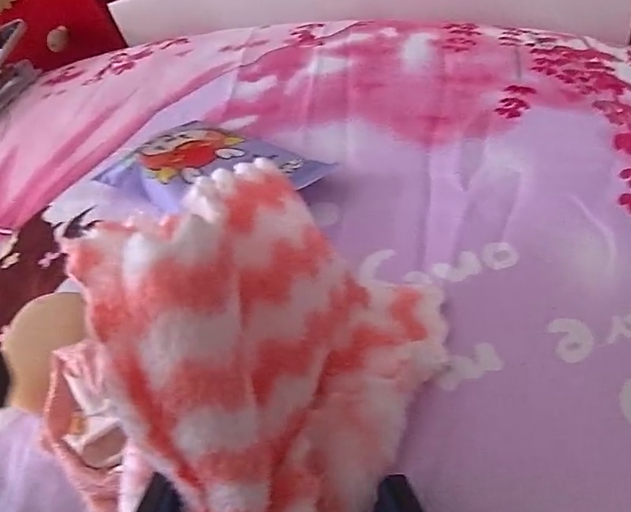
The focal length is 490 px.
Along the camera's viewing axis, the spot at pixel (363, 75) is 25.0 centimeters out.
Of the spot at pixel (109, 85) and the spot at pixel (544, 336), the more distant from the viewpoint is the spot at pixel (109, 85).
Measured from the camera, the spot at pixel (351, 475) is 10.8 centimeters away.
